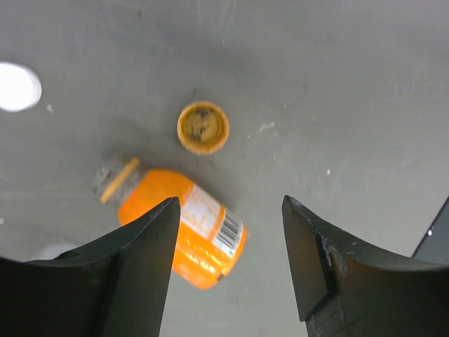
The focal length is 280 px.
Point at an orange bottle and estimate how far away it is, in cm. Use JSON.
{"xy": [212, 233], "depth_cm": 19.4}
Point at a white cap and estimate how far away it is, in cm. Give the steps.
Location: (21, 88)
Opposite edges: (21, 65), (21, 110)
Size in the image = 110 − 65 = 45 px
Real size ≈ 3.2 cm
Distance from the camera = focal length × real size / size in the image = 280 × 3.2 / 45 = 19.9 cm
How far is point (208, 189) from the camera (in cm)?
24.6
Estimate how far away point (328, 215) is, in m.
0.268
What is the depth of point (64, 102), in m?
0.210
